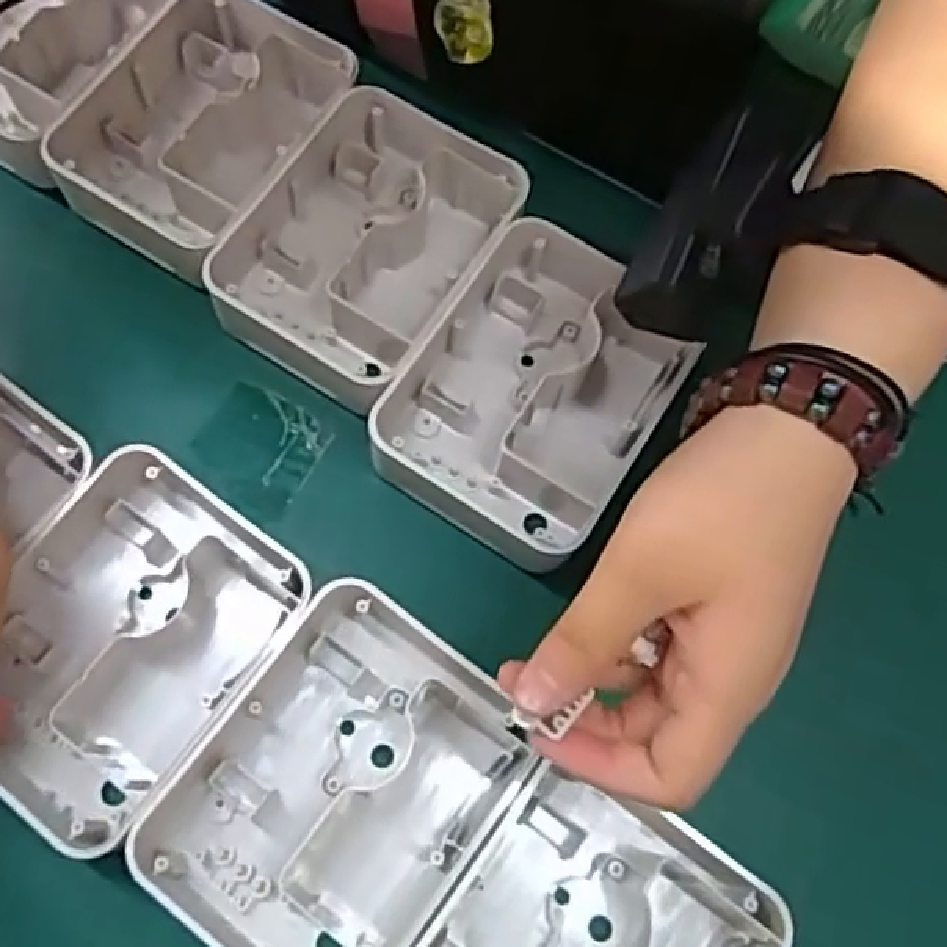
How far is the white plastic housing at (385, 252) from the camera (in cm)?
42.8
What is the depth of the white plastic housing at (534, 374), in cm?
41.2
